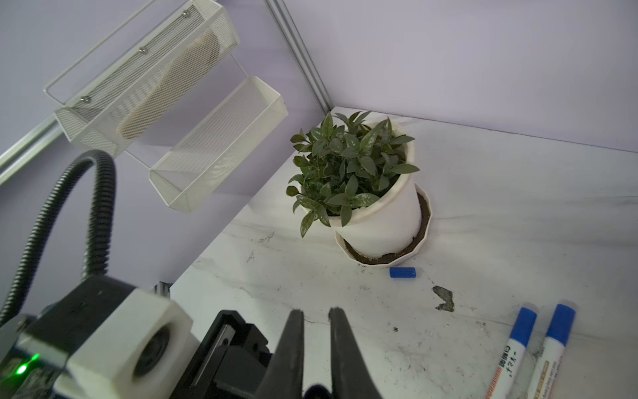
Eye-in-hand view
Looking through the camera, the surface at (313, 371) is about 317 mm away.
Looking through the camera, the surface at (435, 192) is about 374 mm away.
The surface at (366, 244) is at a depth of 323 mm.
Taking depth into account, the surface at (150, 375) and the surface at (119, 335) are 23 mm apart.
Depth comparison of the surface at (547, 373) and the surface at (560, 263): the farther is the surface at (560, 263).
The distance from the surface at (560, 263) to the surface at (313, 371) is 328 mm.
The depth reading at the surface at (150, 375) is 92 mm.
